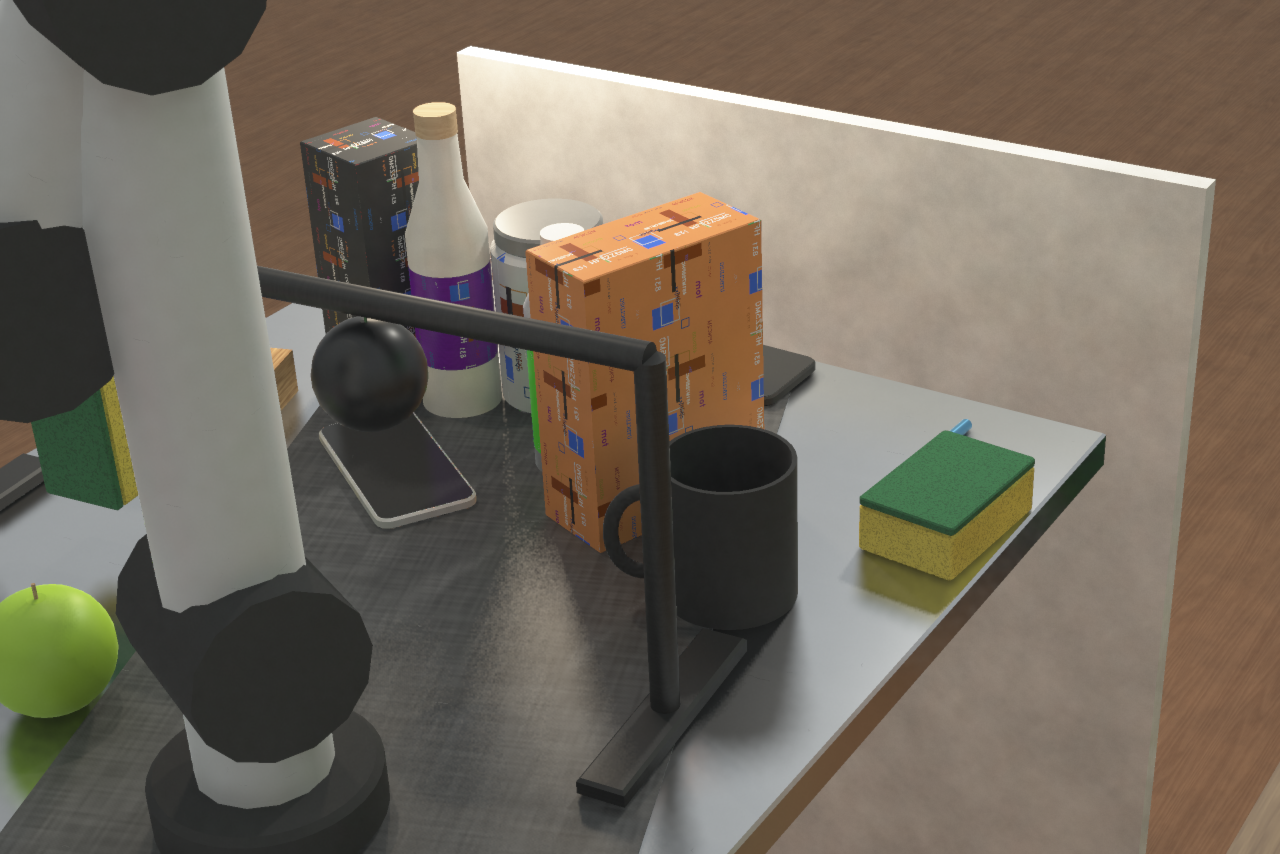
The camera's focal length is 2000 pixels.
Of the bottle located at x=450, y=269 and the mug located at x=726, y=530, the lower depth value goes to the mug.
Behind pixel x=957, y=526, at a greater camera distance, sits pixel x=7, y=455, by 6.3 feet.
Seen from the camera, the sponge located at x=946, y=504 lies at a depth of 4.2 feet.
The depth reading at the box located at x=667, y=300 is 4.2 feet.
